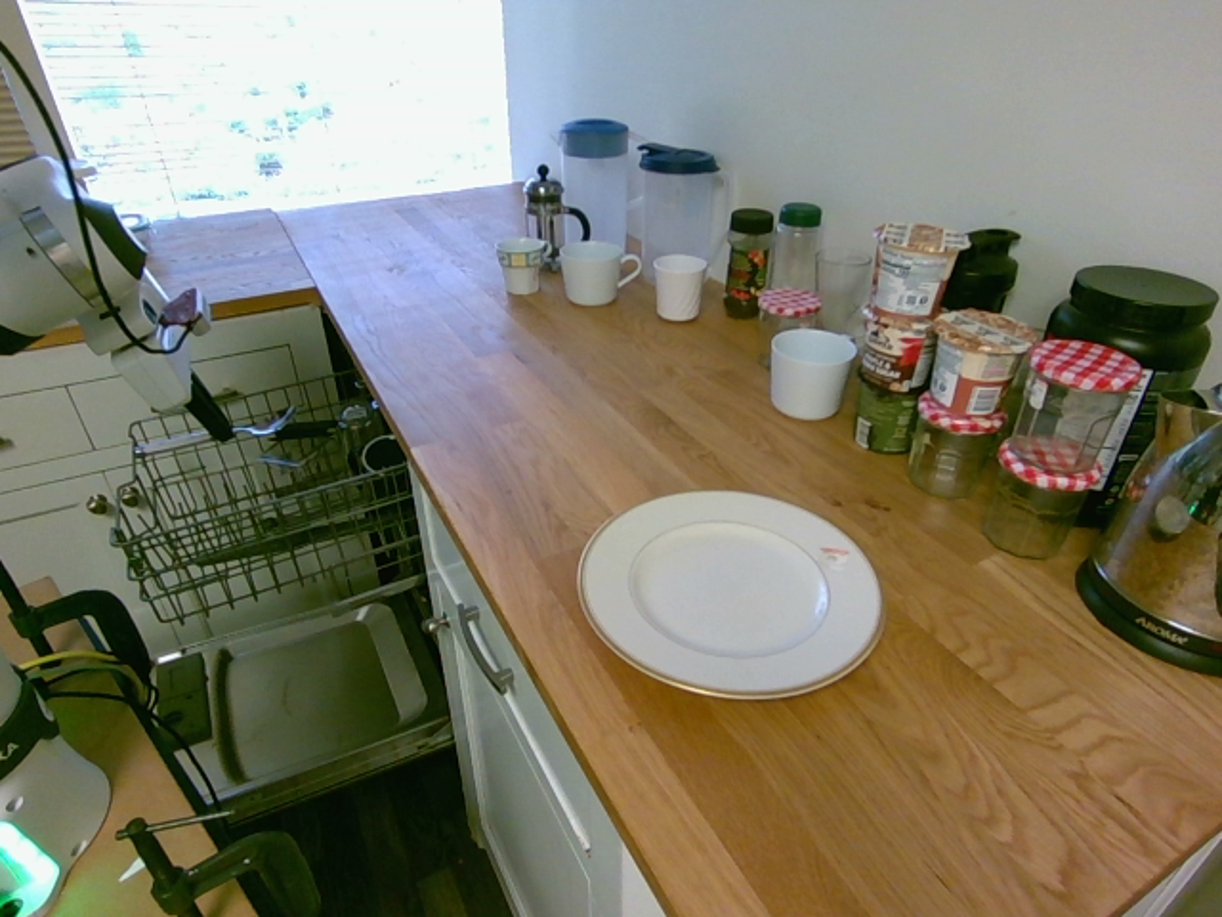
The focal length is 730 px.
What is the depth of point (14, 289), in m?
0.659
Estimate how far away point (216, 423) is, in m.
0.926
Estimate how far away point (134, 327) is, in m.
0.768
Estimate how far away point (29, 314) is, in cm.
67.3
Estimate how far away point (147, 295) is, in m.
0.807
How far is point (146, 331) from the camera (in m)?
0.774
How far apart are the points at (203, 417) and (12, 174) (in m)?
0.312
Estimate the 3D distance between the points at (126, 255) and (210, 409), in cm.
24.8
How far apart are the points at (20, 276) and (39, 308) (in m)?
0.031
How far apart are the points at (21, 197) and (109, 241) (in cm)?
9.5
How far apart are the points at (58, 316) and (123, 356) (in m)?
0.087
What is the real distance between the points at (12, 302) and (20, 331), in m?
0.029
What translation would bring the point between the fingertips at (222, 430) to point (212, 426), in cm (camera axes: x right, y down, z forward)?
-0.2, -0.4, -2.0
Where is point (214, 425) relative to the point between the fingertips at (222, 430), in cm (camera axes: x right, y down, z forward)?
0.1, -0.6, -2.0
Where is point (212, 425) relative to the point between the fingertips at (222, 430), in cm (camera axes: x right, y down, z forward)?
-0.1, -0.6, -2.1
